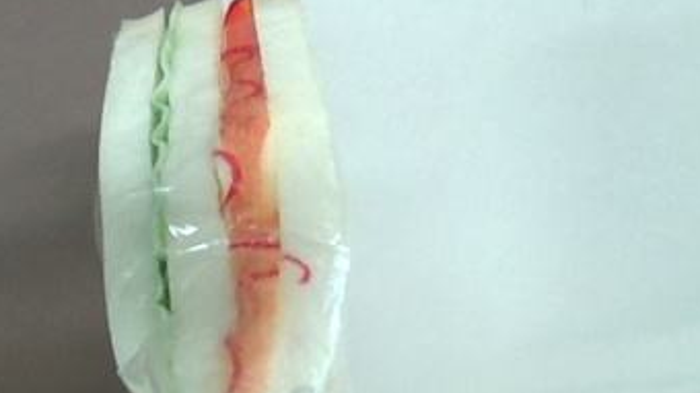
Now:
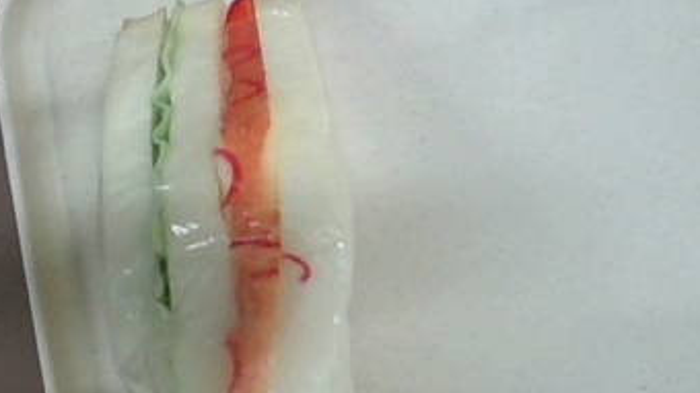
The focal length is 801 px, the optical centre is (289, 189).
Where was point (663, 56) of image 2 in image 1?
[566, 32]
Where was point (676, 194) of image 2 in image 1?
[570, 104]
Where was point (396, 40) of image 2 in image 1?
[429, 19]
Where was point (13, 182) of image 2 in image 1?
hidden
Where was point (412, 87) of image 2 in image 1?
[437, 44]
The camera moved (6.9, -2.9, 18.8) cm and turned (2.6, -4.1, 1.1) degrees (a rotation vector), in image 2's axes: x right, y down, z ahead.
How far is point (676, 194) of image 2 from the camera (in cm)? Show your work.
Same point in image 1: (570, 104)
Lens distortion: small
Without the rotation = (570, 104) rotated by (-2.6, 4.1, -1.1) degrees = (633, 133)
Shift in y = 133 − 194 = -61 px
Pixels from centre = 133 − 189 = -56 px
Depth = (focal length × move down − pixels from centre × move ahead) ÷ shift = (801 × (-2.9) − (-56) × 18.8) ÷ (-61) = (-2322.9 − (-1052.8)) ÷ (-61) = -1270.1 ÷ (-61) = 20.8 cm
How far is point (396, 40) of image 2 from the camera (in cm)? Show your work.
Same point in image 1: (429, 19)
Lens distortion: small
Without the rotation = (429, 19) rotated by (-2.6, 4.1, -1.1) degrees = (484, 51)
Shift in x = 484 − 396 = 88 px
Pixels from centre = 484 − 289 = 195 px
Depth = (focal length × move right − pixels from centre × move ahead) ÷ shift = (801 × 6.9 − 195 × 18.8) ÷ 88 = (5526.9 − 3666) ÷ 88 = 1860.9 ÷ 88 = 21.1 cm
